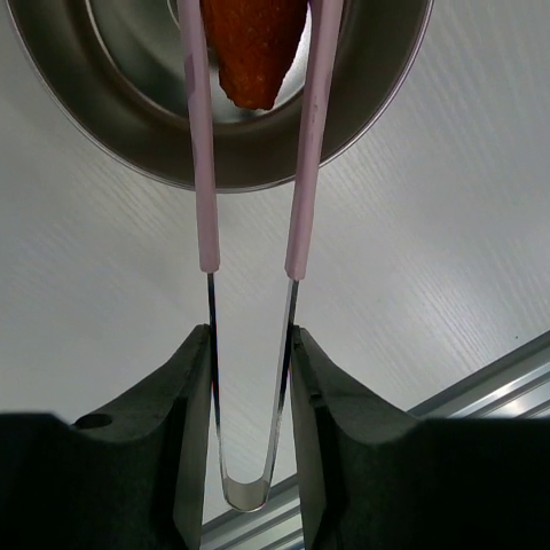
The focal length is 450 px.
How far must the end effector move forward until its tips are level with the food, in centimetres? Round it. 5 cm
